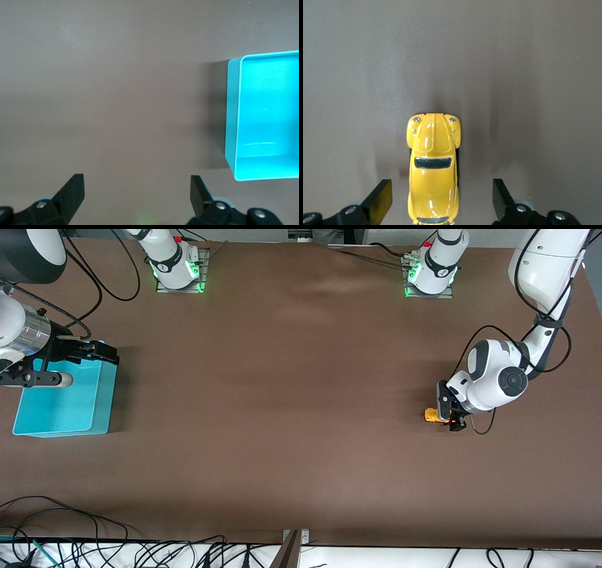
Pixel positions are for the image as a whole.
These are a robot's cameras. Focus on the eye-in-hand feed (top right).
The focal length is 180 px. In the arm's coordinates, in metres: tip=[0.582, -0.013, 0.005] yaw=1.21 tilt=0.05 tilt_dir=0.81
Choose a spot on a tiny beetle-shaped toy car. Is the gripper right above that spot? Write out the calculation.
Tiny beetle-shaped toy car: at (433, 171)
Where the gripper would land: (442, 183)
Error right in the picture ≈ -0.006 m
Error up in the picture ≈ 0.018 m
Picture right, in the arm's axes = (cos(yaw), sin(yaw)) = (cos(1.21), sin(1.21)) = (0.353, 0.936)
Picture up, in the arm's axes = (-sin(yaw), cos(yaw)) = (-0.936, 0.353)
Move = error right · picture right + error up · picture up = -0.006 · (0.353, 0.936) + 0.018 · (-0.936, 0.353) = (-0.019, 0.001) m
New position = tip + move = (0.582, -0.013) + (-0.019, 0.001) = (0.563, -0.012) m
Distance to move = √((-0.019)² + 0.001²) = 0.019 m
Lined up (within 0.02 m)? 0.019 < 0.02, so yes
